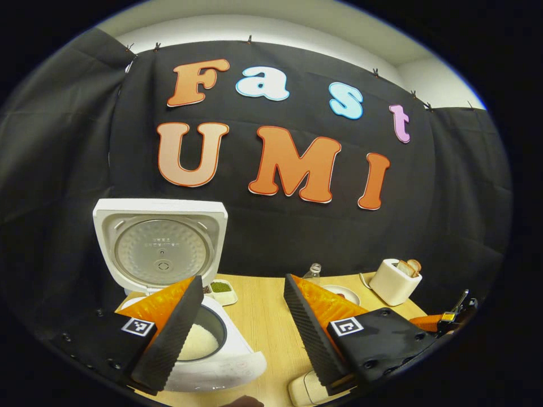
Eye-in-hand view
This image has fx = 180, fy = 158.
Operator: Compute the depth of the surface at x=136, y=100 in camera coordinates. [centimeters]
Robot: 56.2 centimetres
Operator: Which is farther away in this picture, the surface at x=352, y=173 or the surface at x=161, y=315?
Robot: the surface at x=352, y=173
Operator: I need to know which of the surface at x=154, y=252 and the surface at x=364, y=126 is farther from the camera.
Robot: the surface at x=364, y=126
